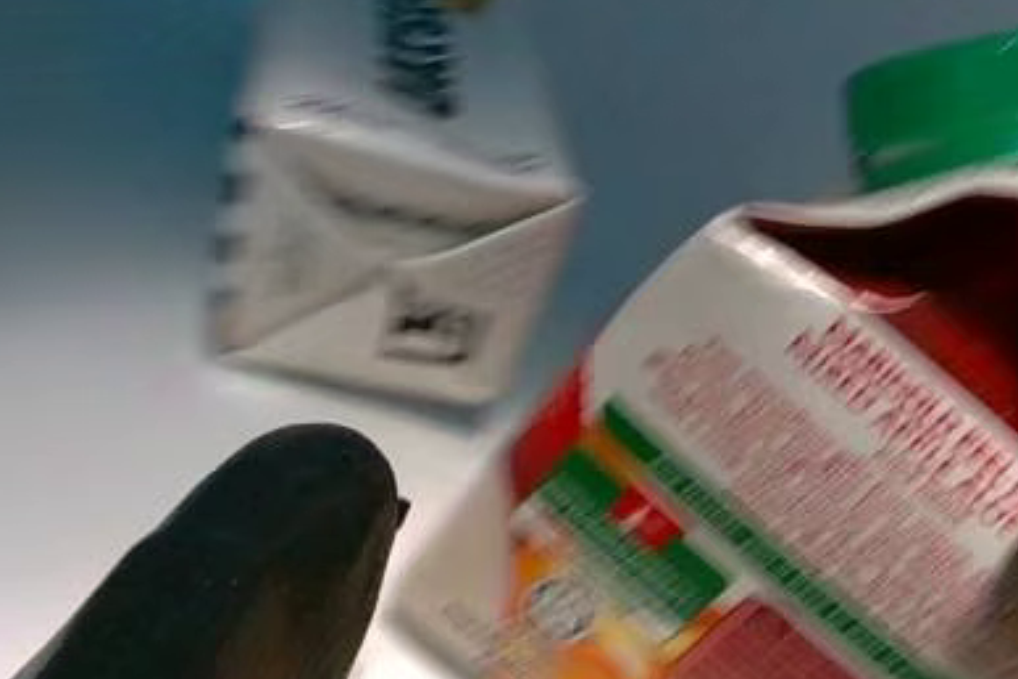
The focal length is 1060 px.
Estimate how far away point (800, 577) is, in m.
0.113
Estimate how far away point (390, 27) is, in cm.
15.3
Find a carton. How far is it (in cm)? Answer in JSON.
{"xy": [401, 211], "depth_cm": 12.9}
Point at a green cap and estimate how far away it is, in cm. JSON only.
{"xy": [948, 106], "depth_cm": 10.2}
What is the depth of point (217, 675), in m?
0.063
